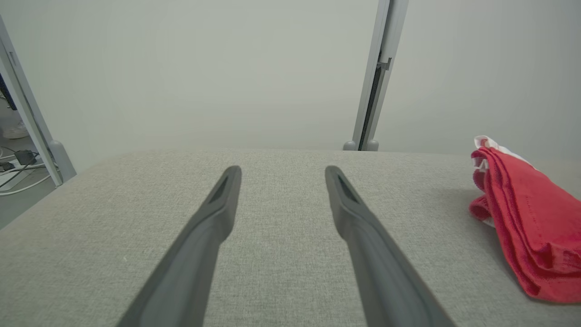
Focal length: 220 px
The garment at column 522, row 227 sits 7.8 inches from the camera.
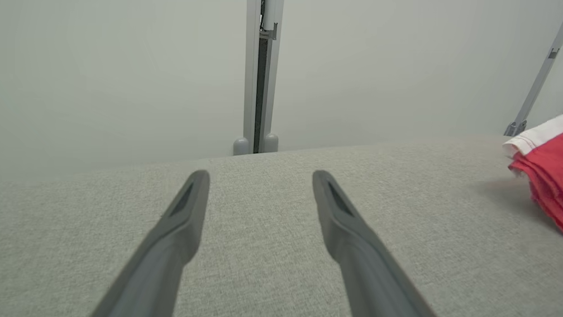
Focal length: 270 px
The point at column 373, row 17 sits 27.8 inches from the camera.
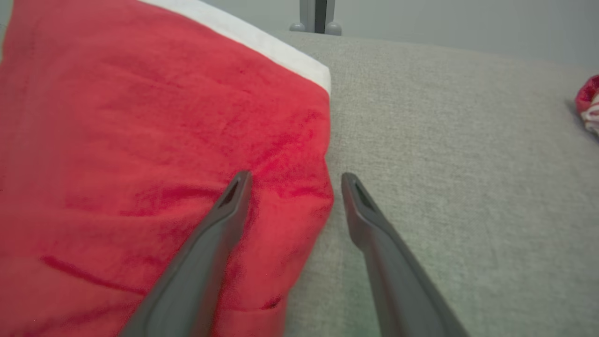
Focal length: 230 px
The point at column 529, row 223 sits 4.2 inches from the camera.
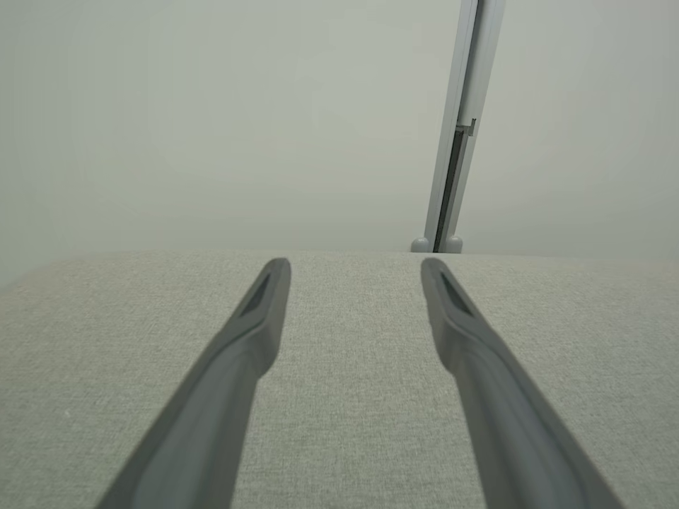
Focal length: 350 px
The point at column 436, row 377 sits 10.0 inches from the camera.
